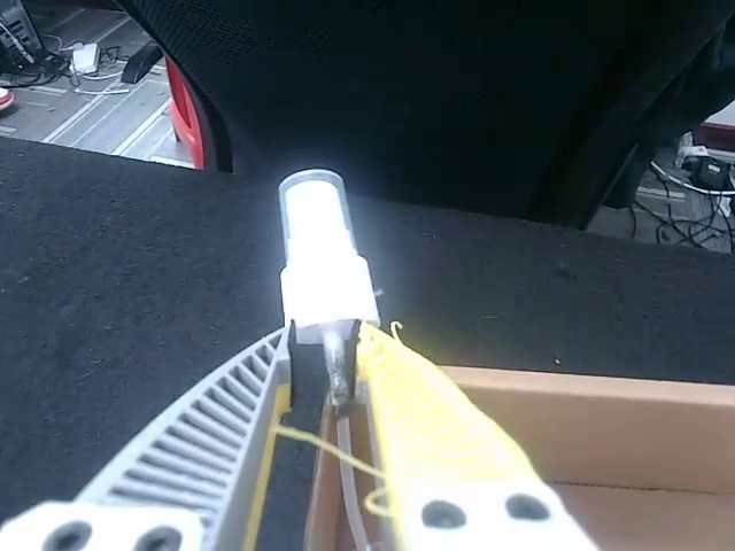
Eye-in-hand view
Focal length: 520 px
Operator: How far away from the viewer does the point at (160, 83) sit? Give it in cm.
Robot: 153.1 cm
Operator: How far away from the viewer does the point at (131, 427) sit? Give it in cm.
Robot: 17.6 cm
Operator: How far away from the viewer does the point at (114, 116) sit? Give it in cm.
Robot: 143.6 cm
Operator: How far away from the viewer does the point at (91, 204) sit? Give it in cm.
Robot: 25.3 cm
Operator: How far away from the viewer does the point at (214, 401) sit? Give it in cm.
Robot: 10.0 cm
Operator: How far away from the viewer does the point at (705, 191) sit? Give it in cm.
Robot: 132.2 cm
